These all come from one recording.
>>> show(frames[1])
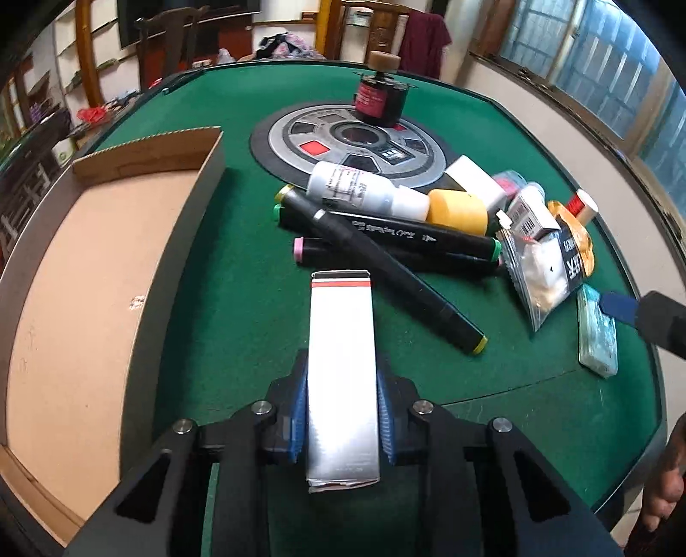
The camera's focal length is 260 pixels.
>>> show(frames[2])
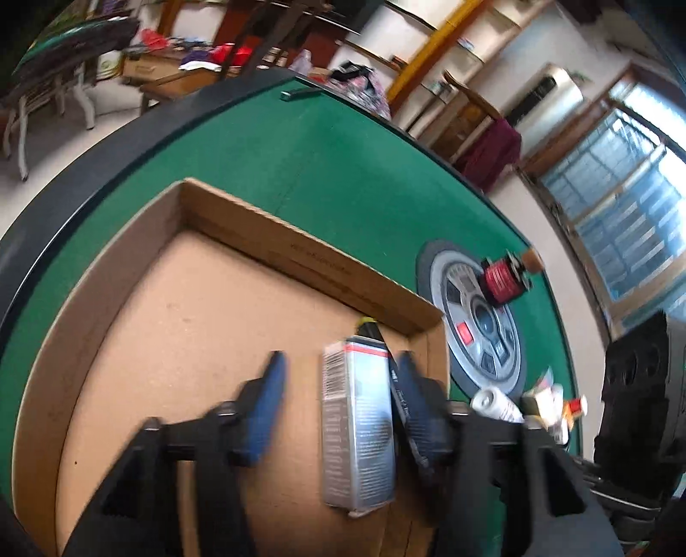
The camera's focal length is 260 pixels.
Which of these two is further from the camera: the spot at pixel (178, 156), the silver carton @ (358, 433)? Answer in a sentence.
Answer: The spot at pixel (178, 156) is further away.
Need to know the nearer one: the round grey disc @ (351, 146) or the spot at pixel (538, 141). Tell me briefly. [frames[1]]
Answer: The round grey disc @ (351, 146), it seems.
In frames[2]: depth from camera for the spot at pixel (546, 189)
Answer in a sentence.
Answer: I'd estimate 137.5 cm.
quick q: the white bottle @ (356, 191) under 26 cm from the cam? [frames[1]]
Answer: yes
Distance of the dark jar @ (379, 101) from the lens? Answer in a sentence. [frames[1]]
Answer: The camera is 23.1 cm from the dark jar @ (379, 101).
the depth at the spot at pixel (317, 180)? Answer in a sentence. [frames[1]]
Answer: I'd say 15.4 cm.
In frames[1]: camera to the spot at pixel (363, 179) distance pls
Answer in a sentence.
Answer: It's 15.3 cm away.
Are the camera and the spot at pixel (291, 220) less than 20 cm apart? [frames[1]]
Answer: yes
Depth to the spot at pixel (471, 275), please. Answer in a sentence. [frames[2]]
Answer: Its depth is about 31.5 cm.
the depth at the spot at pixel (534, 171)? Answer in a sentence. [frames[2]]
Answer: I'd say 146.2 cm.
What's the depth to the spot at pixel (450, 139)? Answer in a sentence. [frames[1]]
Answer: It's roughly 27.8 cm from the lens.
